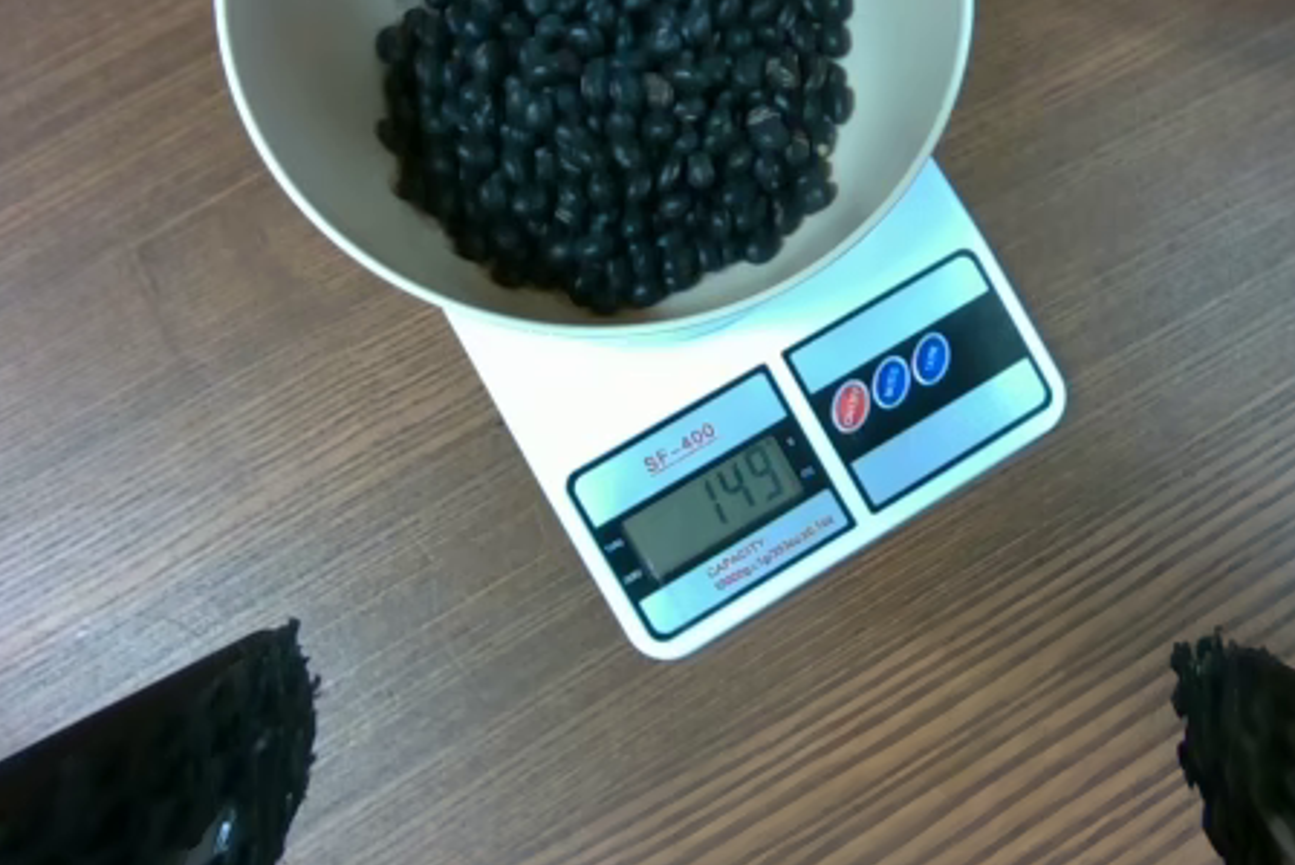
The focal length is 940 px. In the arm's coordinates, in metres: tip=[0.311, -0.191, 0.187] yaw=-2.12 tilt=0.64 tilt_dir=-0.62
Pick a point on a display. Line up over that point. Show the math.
Display: at (712, 510)
Spot straight below the gripper: (731, 585)
Offset right in the picture ≈ -0.005 m
Offset up in the picture ≈ 0.022 m
Picture right, in the arm's axes = (cos(yaw), sin(yaw)) = (cos(-2.12), sin(-2.12)) = (-0.522, -0.853)
Picture up, in the arm's axes = (-sin(yaw), cos(yaw)) = (0.853, -0.522)
Move = offset right * picture right + offset up * picture up = -0.005 * (-0.522, -0.853) + 0.022 * (0.853, -0.522) = (0.021, -0.007) m
Target = tip + move = (0.311, -0.191) + (0.021, -0.007) = (0.332, -0.198) m
Length of the move = sqrt(0.021^2 + (-0.007)^2) = 0.022 m
Already lined up (within 0.02 m)? 0.022 >= 0.02, so no
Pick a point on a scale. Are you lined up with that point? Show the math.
Scale: at (776, 435)
Spot straight below the gripper: (731, 585)
Offset right in the picture ≈ 0.013 m
Offset up in the picture ≈ 0.044 m
Picture right, in the arm's axes = (cos(yaw), sin(yaw)) = (cos(-2.12), sin(-2.12)) = (-0.522, -0.853)
Picture up, in the arm's axes = (-sin(yaw), cos(yaw)) = (0.853, -0.522)
Move = offset right * picture right + offset up * picture up = 0.013 * (-0.522, -0.853) + 0.044 * (0.853, -0.522) = (0.031, -0.034) m
Target = tip + move = (0.311, -0.191) + (0.031, -0.034) = (0.342, -0.225) m
Length of the move = sqrt(0.031^2 + (-0.034)^2) = 0.046 m
Lined up (within 0.02 m)? 0.046 >= 0.02, so no
